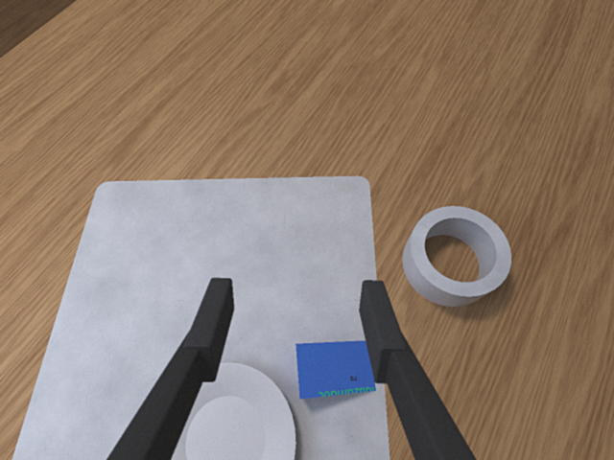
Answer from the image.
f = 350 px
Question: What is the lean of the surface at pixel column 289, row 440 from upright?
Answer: 68°.

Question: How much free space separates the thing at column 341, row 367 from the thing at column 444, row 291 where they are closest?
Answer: 3in.

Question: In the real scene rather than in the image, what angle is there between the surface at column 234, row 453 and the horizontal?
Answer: 0°.

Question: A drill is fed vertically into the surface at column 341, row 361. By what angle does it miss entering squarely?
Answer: 24°.

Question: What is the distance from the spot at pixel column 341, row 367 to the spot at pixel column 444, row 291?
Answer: 5in.

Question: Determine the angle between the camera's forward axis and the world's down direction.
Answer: 25°.

